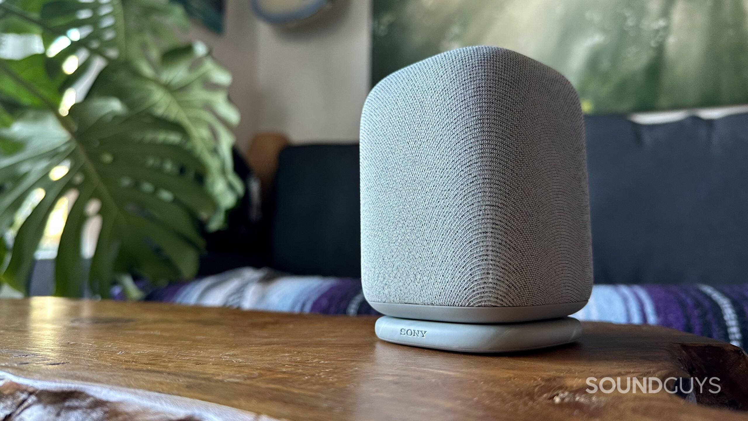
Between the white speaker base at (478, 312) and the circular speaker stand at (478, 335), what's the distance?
9 millimetres
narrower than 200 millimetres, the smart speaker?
Yes
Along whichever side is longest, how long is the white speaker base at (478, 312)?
84 millimetres
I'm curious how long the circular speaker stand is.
81 millimetres
